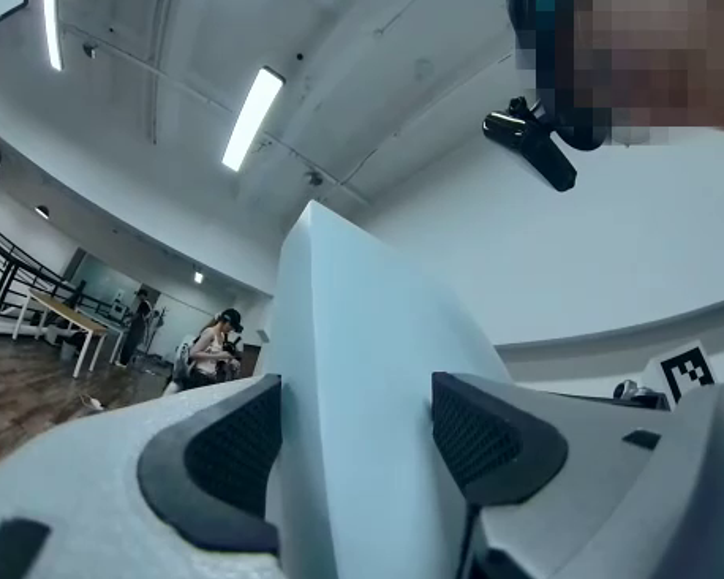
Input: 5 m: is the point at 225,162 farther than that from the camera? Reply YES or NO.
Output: NO
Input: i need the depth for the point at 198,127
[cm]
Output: around 219.5 cm
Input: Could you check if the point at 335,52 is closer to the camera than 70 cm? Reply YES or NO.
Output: NO
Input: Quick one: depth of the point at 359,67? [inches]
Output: around 55.9 in
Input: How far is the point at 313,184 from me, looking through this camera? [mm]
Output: around 2128 mm
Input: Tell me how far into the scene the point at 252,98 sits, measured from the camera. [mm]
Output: around 1333 mm
